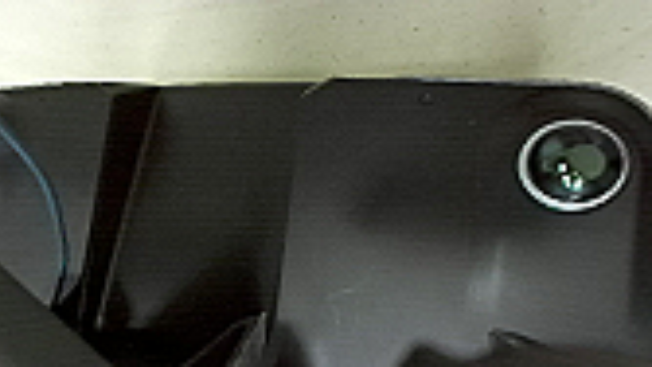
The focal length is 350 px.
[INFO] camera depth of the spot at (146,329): 31.9 centimetres
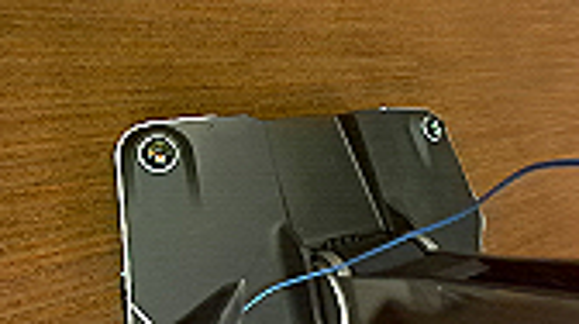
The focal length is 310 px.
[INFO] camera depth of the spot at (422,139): 64.7 centimetres
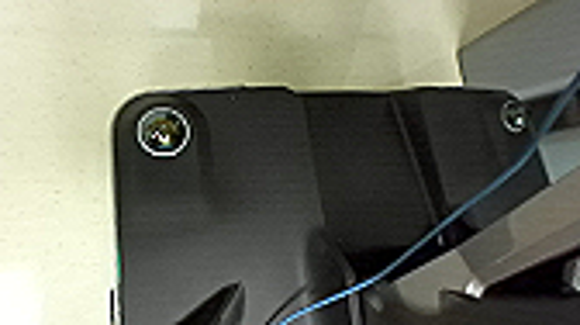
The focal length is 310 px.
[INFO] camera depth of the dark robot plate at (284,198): 36.5 centimetres
